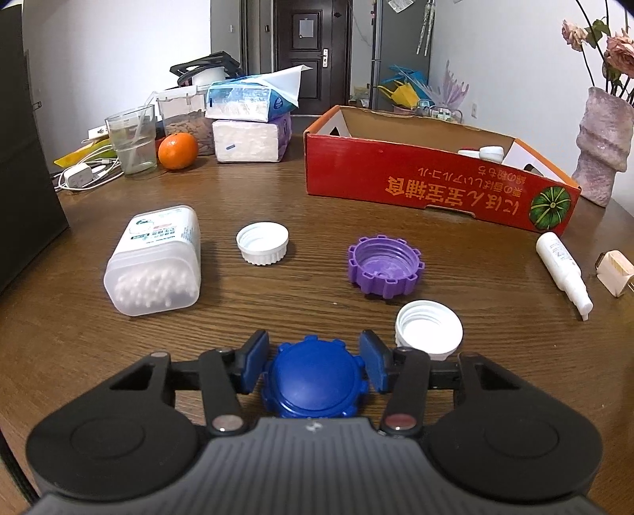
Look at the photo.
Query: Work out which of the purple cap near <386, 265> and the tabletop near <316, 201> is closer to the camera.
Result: The purple cap.
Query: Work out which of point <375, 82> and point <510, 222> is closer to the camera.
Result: Point <510, 222>.
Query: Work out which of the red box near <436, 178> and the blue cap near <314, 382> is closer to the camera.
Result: The blue cap.
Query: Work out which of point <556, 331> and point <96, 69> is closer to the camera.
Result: Point <556, 331>.
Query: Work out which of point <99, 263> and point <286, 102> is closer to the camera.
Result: Point <99, 263>.
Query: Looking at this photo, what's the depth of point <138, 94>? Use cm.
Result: Somewhere near 216.3 centimeters.
